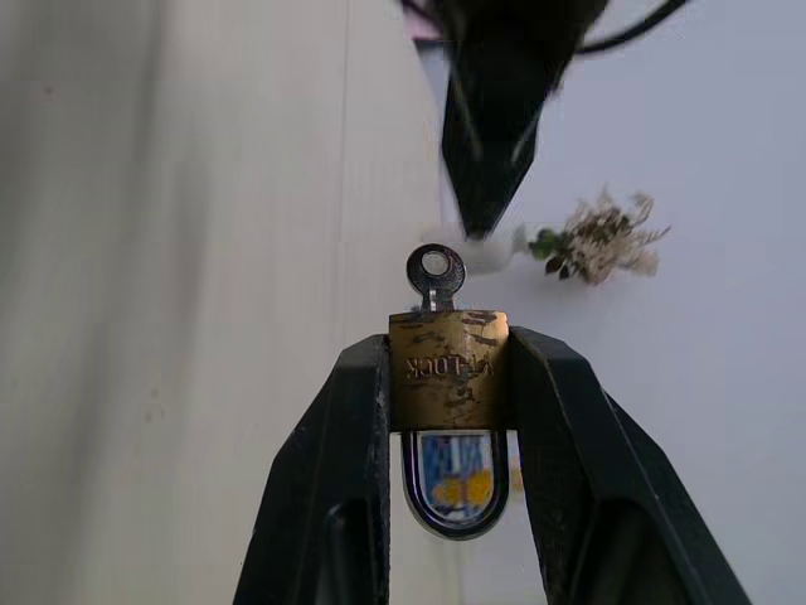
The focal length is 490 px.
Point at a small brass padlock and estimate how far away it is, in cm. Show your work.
Position in the image: (451, 410)
Edge pixels: (447, 248), (456, 539)
Span in the image = sqrt((456 - 447)**2 + (539 - 248)**2) = 291 px
Real span ~ 5.8 cm
Distance = focal length * real span / span in the image = 490 * 5.8 / 291 = 9.8 cm
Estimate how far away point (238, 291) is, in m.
0.252
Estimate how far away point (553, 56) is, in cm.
9.9
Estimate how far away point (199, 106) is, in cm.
23.8
